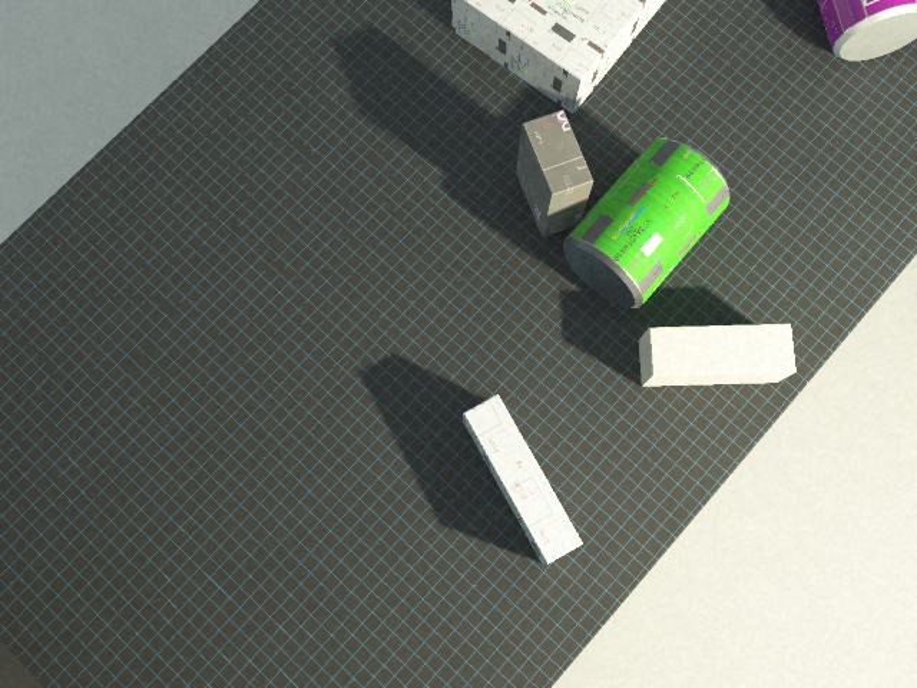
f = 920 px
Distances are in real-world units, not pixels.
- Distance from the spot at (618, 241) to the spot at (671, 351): 3.5 in
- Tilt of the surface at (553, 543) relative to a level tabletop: 0°
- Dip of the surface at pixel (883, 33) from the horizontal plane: 90°
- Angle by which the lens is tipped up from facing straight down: 13°
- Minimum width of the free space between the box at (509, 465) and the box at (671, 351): 4.0 in
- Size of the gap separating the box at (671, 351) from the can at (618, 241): 0.7 in
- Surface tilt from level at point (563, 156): 0°
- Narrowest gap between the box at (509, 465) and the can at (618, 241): 4.6 in
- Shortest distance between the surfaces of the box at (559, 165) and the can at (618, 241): 0.2 in
